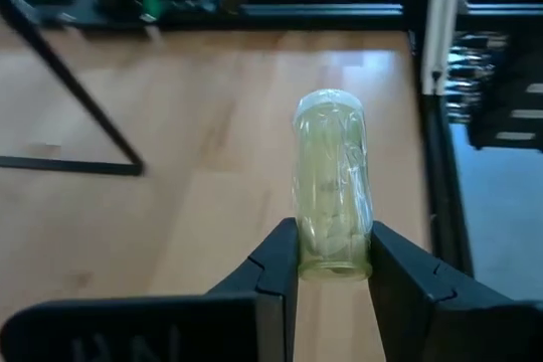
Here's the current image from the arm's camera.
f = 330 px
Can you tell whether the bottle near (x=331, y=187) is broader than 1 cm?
Yes.

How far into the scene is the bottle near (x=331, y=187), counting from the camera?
~10.4 cm.

